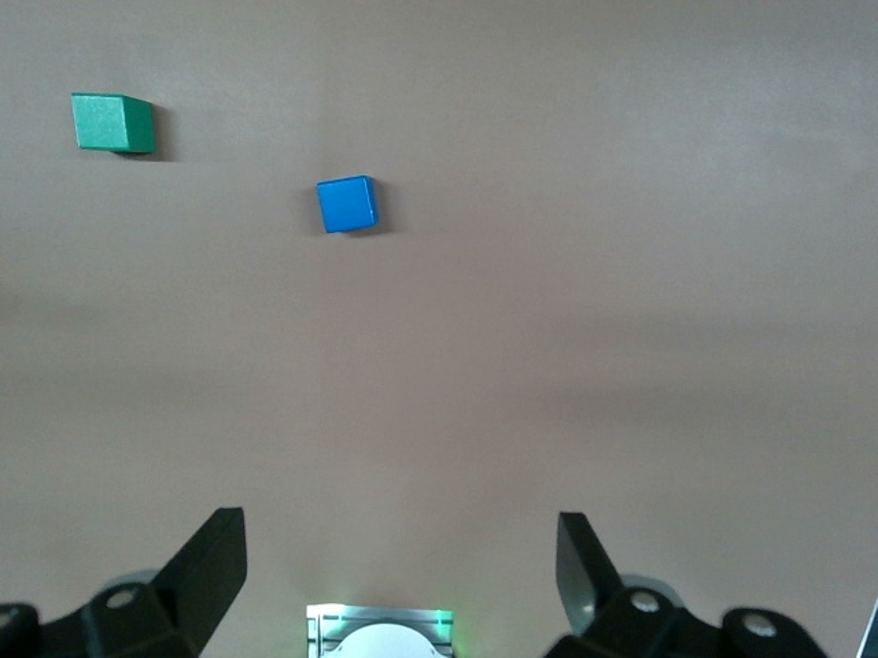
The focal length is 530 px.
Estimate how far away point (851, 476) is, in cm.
65.4
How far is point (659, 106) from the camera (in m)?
0.542
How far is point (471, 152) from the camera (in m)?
0.552
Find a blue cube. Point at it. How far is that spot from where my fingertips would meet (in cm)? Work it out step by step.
Where the fingertips would meet: at (407, 524), depth ≈ 16.4 cm
Blue cube: at (349, 206), depth ≈ 52.1 cm
Ahead = object depth − fingertip depth = 52.1 − 16.4 = 35.7 cm
Right of the fingertips ≈ -8.1 cm
Down from the fingertips ≈ -18.3 cm
Total distance = √(ahead² + right² + down²) = √(35.7² + (-8.1)² + (-18.3)²) = 40.9 cm
